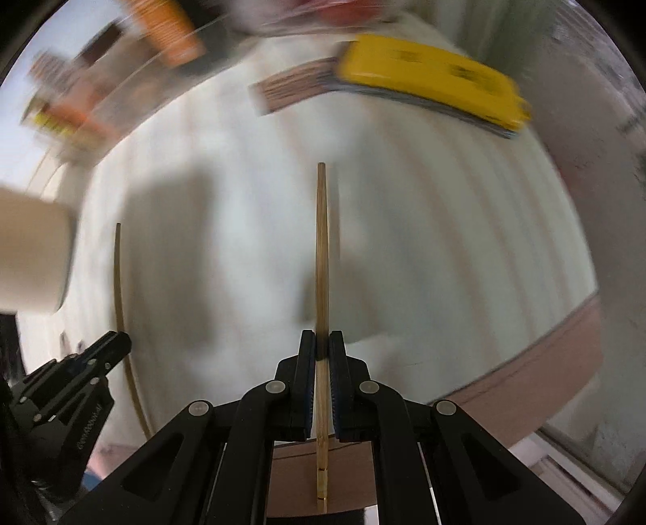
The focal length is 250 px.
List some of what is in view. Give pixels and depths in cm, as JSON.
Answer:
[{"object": "flat yellow case", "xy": [432, 81], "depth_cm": 12.0}]

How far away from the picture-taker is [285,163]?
0.505 feet

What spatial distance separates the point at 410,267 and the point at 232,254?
0.111 m

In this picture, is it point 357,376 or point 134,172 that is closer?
point 357,376

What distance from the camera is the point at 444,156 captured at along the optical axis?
0.459 feet

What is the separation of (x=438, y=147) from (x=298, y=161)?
0.098m

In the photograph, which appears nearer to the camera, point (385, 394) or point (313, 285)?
point (385, 394)

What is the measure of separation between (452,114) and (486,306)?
13.9 cm

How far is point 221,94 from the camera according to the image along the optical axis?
168 millimetres

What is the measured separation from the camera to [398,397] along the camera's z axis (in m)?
0.068

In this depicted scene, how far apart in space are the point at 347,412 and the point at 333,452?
101mm

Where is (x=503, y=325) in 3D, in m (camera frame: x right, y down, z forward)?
(0.121, 0.032, 0.128)

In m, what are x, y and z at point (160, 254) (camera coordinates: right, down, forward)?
(-0.122, -0.016, 0.162)

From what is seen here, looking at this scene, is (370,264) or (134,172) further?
(134,172)

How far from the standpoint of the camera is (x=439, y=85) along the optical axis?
12.0cm

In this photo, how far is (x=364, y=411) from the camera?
0.067 m

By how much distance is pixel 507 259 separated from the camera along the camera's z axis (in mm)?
130

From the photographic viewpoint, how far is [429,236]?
0.139m
